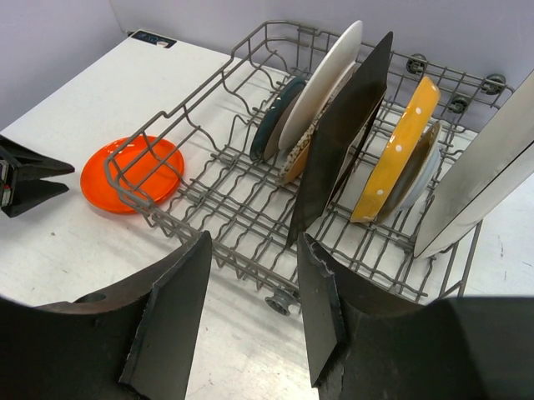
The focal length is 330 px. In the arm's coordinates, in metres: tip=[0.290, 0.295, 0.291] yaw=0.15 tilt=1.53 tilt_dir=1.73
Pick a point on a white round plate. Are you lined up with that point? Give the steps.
White round plate: pixel (342, 54)
Where the gripper would land if it went straight down: (270, 363)
Error right in the picture ≈ 0.090 m
Error up in the picture ≈ 0.301 m
Picture right, in the arm's axes = (cos(yaw), sin(yaw)) = (cos(0.15), sin(0.15)) = (0.989, 0.149)
Picture up, in the arm's axes = (-sin(yaw), cos(yaw)) = (-0.149, 0.989)
Move = error right * picture right + error up * picture up = 0.090 * (0.989, 0.149) + 0.301 * (-0.149, 0.989) = (0.044, 0.311) m
Target = tip + move = (0.290, 0.295) + (0.044, 0.311) = (0.334, 0.606) m
Length of the move = sqrt(0.044^2 + 0.311^2) = 0.314 m
Lined up (within 0.02 m)? 0.314 >= 0.02, so no
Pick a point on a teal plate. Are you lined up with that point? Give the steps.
Teal plate: pixel (294, 87)
Where the gripper would land if it went straight down: (270, 363)
Error right in the picture ≈ 0.034 m
Error up in the picture ≈ 0.309 m
Picture right, in the arm's axes = (cos(yaw), sin(yaw)) = (cos(0.15), sin(0.15)) = (0.989, 0.149)
Picture up, in the arm's axes = (-sin(yaw), cos(yaw)) = (-0.149, 0.989)
Move = error right * picture right + error up * picture up = 0.034 * (0.989, 0.149) + 0.309 * (-0.149, 0.989) = (-0.012, 0.311) m
Target = tip + move = (0.290, 0.295) + (-0.012, 0.311) = (0.278, 0.606) m
Length of the move = sqrt((-0.012)^2 + 0.311^2) = 0.311 m
Lined up (within 0.02 m)? 0.311 >= 0.02, so no
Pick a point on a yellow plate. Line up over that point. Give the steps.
Yellow plate: pixel (412, 122)
Where the gripper would land if it went straight down: (270, 363)
Error right in the picture ≈ 0.144 m
Error up in the picture ≈ 0.181 m
Picture right, in the arm's axes = (cos(yaw), sin(yaw)) = (cos(0.15), sin(0.15)) = (0.989, 0.149)
Picture up, in the arm's axes = (-sin(yaw), cos(yaw)) = (-0.149, 0.989)
Move = error right * picture right + error up * picture up = 0.144 * (0.989, 0.149) + 0.181 * (-0.149, 0.989) = (0.115, 0.200) m
Target = tip + move = (0.290, 0.295) + (0.115, 0.200) = (0.405, 0.495) m
Length of the move = sqrt(0.115^2 + 0.200^2) = 0.231 m
Lined up to begin with (within 0.02 m)? 0.231 >= 0.02, so no
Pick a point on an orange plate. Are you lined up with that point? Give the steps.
Orange plate: pixel (162, 183)
Where the gripper would land if it went straight down: (270, 363)
Error right in the picture ≈ -0.164 m
Error up in the picture ≈ 0.244 m
Picture right, in the arm's axes = (cos(yaw), sin(yaw)) = (cos(0.15), sin(0.15)) = (0.989, 0.149)
Picture up, in the arm's axes = (-sin(yaw), cos(yaw)) = (-0.149, 0.989)
Move = error right * picture right + error up * picture up = -0.164 * (0.989, 0.149) + 0.244 * (-0.149, 0.989) = (-0.199, 0.217) m
Target = tip + move = (0.290, 0.295) + (-0.199, 0.217) = (0.091, 0.512) m
Length of the move = sqrt((-0.199)^2 + 0.217^2) = 0.294 m
Lined up (within 0.02 m)? 0.294 >= 0.02, so no
